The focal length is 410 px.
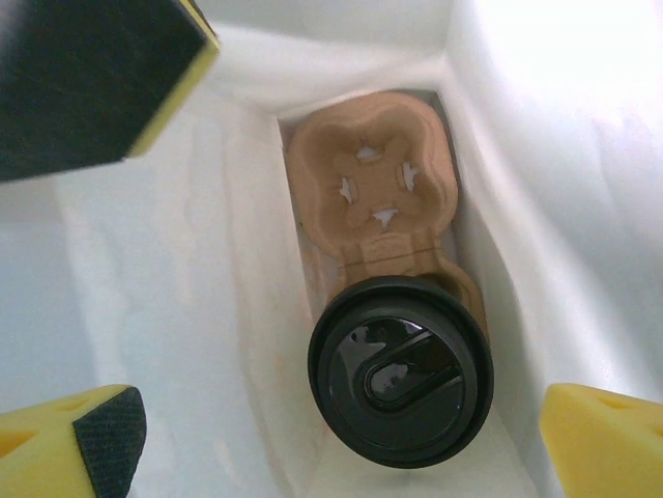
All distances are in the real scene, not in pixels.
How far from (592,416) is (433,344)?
0.099m

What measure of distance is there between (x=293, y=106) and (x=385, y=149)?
3.06 inches

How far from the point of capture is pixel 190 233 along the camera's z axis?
0.160 m

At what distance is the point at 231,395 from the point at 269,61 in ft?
0.483

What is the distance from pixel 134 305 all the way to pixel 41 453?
0.067 meters

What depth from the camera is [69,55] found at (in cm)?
6.3

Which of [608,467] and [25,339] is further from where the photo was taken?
[25,339]

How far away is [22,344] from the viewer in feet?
0.299

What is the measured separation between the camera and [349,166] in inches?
12.06

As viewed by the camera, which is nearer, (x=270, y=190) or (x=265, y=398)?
(x=265, y=398)

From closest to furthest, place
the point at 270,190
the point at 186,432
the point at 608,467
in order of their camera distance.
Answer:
the point at 608,467
the point at 186,432
the point at 270,190

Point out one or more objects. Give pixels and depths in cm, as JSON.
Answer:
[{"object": "brown moulded-pulp carrier", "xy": [367, 176], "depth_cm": 30.6}]

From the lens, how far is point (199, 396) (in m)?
0.153

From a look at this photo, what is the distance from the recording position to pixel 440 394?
173 millimetres

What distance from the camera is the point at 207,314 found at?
6.54 inches

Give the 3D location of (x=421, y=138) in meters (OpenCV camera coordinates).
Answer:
(0.057, -0.074, 0.263)

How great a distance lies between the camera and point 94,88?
70mm

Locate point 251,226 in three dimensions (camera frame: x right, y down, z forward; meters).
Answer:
(-0.043, -0.014, 0.215)
